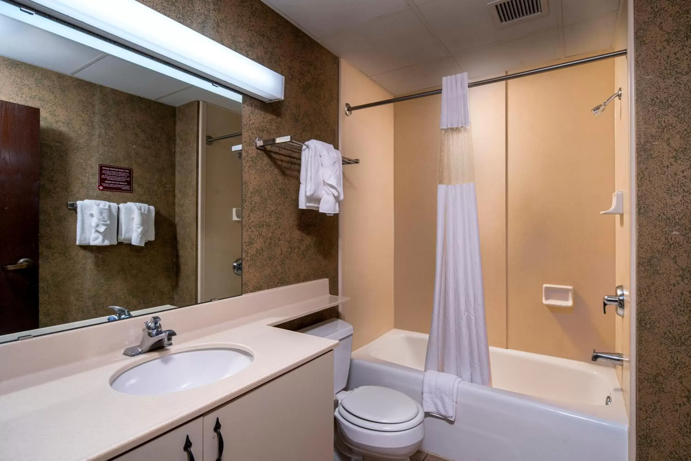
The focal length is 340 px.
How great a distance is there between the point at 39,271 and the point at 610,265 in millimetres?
2839

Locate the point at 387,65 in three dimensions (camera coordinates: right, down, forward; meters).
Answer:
(0.29, -1.13, 2.33)

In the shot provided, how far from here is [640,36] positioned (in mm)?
1271

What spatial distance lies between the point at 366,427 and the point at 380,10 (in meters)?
1.98

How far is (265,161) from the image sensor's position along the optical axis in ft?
5.61

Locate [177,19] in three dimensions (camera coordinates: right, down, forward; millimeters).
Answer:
(-664, -835, 1342)

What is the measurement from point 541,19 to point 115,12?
6.40 ft

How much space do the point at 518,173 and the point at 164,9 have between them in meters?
2.28

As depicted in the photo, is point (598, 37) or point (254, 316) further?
point (598, 37)

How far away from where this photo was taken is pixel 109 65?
1.15 metres

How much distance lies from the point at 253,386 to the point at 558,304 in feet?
7.07

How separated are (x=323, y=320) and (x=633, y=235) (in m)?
1.58

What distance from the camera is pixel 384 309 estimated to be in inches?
110

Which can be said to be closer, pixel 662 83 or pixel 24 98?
pixel 24 98

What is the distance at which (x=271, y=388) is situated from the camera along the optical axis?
100cm

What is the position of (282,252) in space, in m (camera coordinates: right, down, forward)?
(-0.34, 0.12, 1.83)

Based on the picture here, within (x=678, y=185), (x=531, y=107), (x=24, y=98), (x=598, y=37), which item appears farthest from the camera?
(x=531, y=107)

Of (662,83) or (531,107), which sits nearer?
(662,83)

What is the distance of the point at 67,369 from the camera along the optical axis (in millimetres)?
1000

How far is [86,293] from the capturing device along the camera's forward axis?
111cm

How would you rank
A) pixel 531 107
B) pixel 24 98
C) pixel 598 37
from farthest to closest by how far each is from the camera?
pixel 531 107
pixel 598 37
pixel 24 98

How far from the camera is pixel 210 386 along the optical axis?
898mm

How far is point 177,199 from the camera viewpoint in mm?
1361
